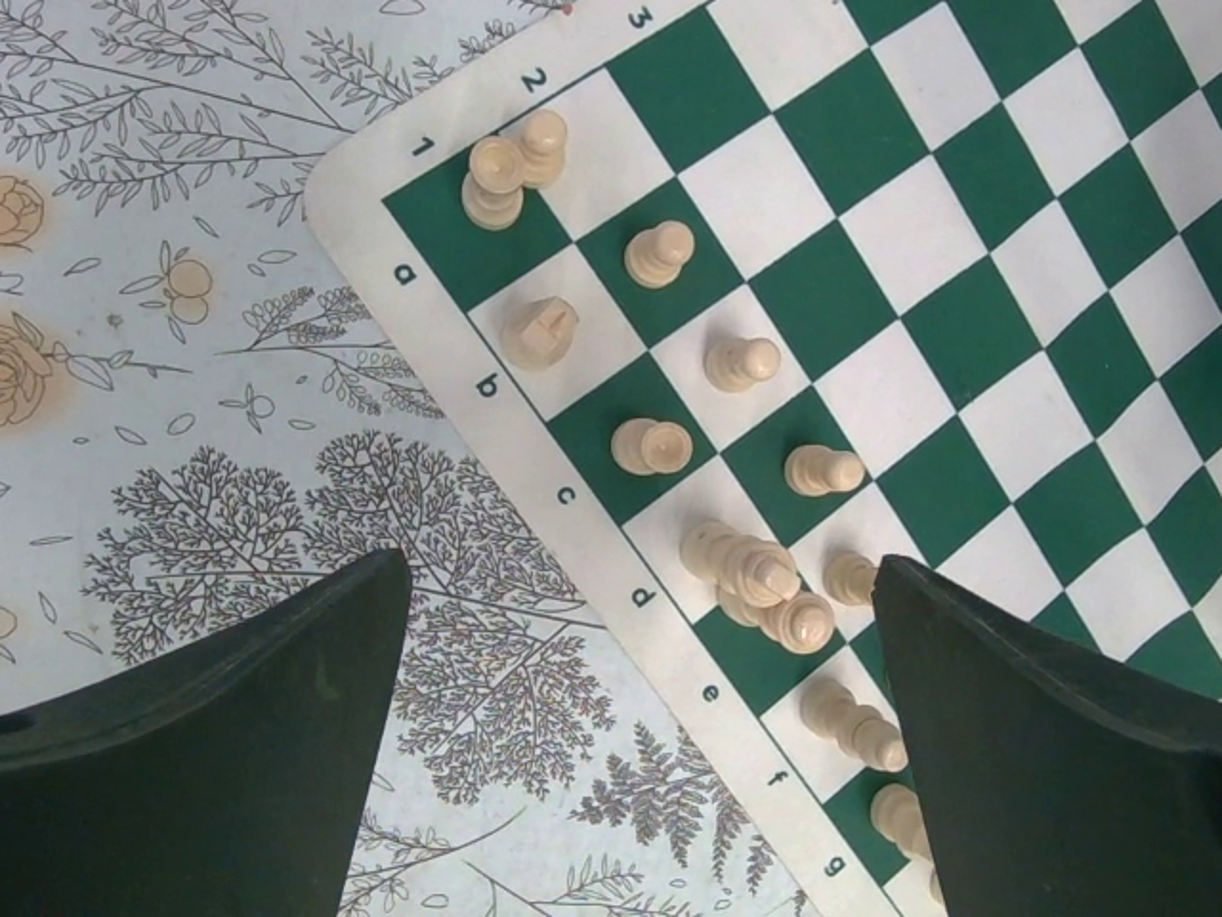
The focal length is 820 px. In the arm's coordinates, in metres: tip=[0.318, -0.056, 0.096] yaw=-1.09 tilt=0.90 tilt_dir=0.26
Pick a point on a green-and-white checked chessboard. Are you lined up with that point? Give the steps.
Green-and-white checked chessboard: pixel (1014, 195)
Spot straight below the gripper: (567, 532)
Gap right in the picture ≈ 0.148 m
Gap up in the picture ≈ 0.108 m
Picture right, in the arm's axes = (cos(yaw), sin(yaw)) = (cos(-1.09), sin(-1.09)) = (0.462, -0.887)
Picture up, in the arm's axes = (-sin(yaw), cos(yaw)) = (0.887, 0.462)
Move = gap right · picture right + gap up · picture up = 0.148 · (0.462, -0.887) + 0.108 · (0.887, 0.462) = (0.164, -0.081) m
New position = tip + move = (0.318, -0.056) + (0.164, -0.081) = (0.482, -0.137) m
Distance to move = √(0.164² + (-0.081)²) = 0.183 m
Lined up (within 0.02 m)? 0.183 ≥ 0.02, so no
